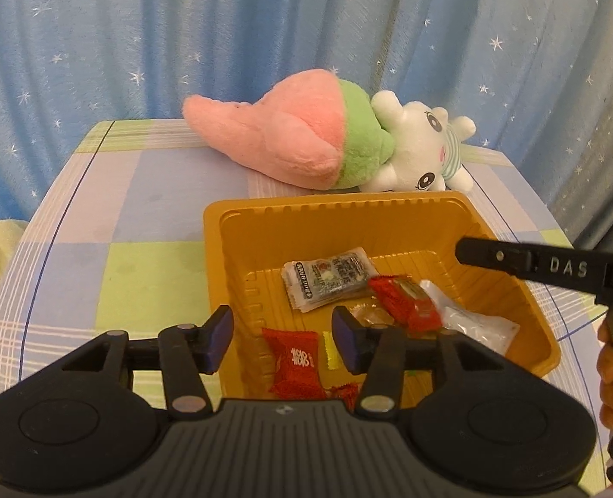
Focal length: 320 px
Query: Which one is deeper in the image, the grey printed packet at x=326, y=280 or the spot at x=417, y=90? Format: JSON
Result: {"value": "spot at x=417, y=90"}
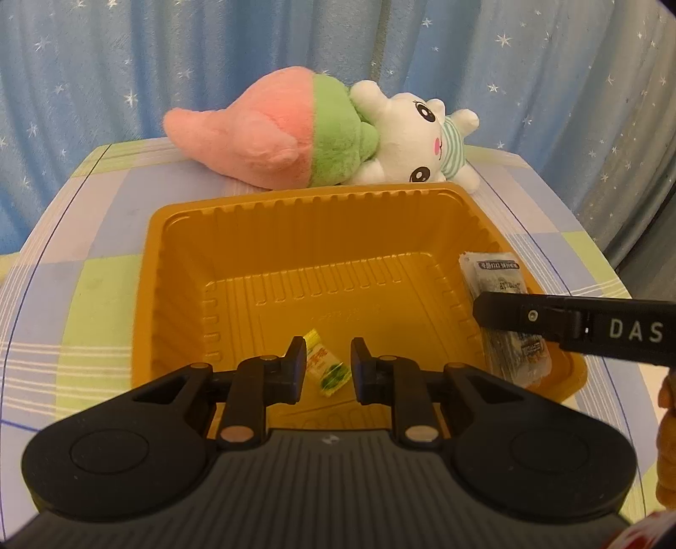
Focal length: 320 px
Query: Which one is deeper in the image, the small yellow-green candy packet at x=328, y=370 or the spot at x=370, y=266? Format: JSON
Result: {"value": "spot at x=370, y=266"}
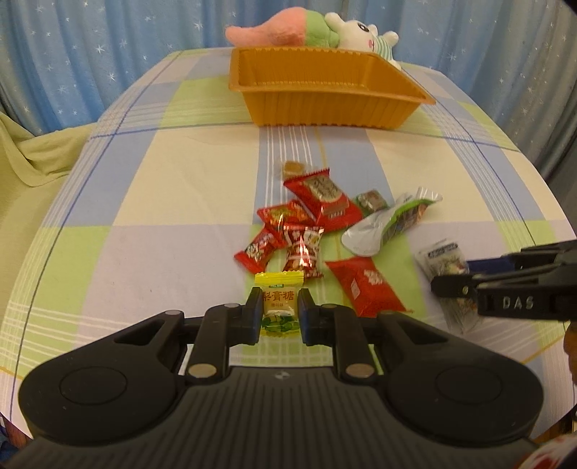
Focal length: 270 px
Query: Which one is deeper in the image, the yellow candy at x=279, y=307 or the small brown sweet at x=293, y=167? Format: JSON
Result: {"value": "small brown sweet"}
